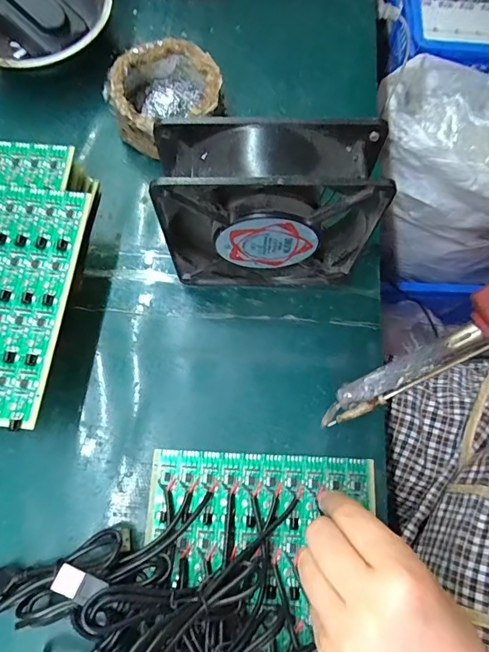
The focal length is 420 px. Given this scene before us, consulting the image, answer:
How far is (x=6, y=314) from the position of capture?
25.9cm

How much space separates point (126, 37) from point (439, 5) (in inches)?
42.33

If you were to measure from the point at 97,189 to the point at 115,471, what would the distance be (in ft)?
0.69

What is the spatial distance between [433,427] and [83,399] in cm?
29.9

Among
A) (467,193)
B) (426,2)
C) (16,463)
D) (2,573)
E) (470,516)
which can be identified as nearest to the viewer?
(2,573)

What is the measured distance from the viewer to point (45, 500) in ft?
0.88

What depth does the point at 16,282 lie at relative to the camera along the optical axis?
26.4 centimetres

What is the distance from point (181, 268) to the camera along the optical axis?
0.957ft

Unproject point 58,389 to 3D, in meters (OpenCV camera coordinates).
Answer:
(-0.126, 0.043, 0.288)

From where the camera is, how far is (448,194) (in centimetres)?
73.5

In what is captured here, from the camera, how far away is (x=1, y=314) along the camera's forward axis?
25.9 cm

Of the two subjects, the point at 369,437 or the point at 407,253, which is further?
the point at 407,253

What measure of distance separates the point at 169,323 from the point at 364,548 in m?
0.18

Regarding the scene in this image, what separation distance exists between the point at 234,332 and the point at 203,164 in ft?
0.40

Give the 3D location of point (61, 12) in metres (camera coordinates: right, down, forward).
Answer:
(-0.144, -0.247, 0.335)

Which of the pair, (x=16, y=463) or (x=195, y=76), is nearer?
(x=16, y=463)

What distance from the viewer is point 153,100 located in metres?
0.33

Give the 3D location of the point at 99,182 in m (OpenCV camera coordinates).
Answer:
(-0.114, -0.114, 0.336)

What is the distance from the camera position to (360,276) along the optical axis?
0.32 m

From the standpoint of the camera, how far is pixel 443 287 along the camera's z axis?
33.93 inches

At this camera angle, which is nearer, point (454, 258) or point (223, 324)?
point (223, 324)

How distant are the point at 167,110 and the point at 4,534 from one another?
31.6cm

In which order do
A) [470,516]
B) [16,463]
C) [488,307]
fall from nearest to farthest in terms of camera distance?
1. [488,307]
2. [16,463]
3. [470,516]
